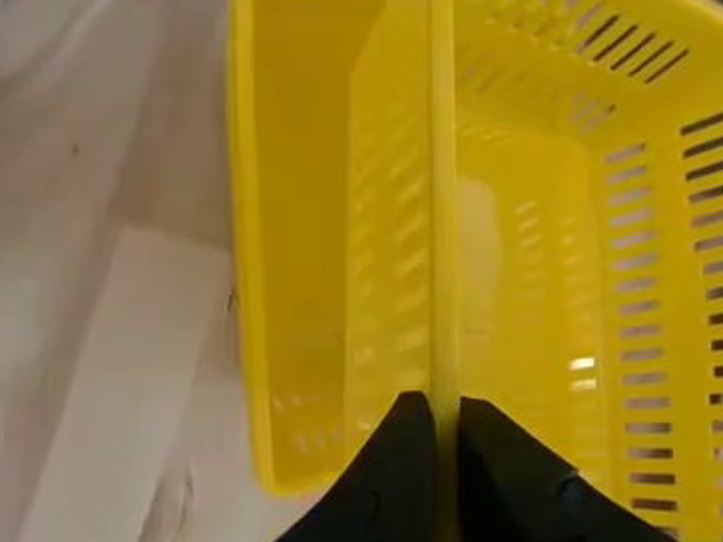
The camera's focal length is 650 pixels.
Operator: Which one is deeper in the image, the spot at pixel (449, 485) or the spot at pixel (552, 327)? Format: JSON
Robot: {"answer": "spot at pixel (552, 327)"}
Operator: Under 6 inches from the camera, the spot at pixel (586, 110)? Format: JSON
Robot: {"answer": false}
Operator: what depth is the spot at pixel (110, 164) at
Answer in inches. Roughly is fine. Format: JSON
Robot: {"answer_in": 9}
Operator: How far are the spot at pixel (449, 485) and the spot at pixel (552, 327) from each other? Answer in inches. Roughly is fine. Format: JSON
Robot: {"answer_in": 5}
Operator: When you look at this picture and think about how far things are from the camera, which would you say is nearer, the spot at pixel (180, 475) or the spot at pixel (536, 303)? Format: JSON
Robot: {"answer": "spot at pixel (536, 303)"}
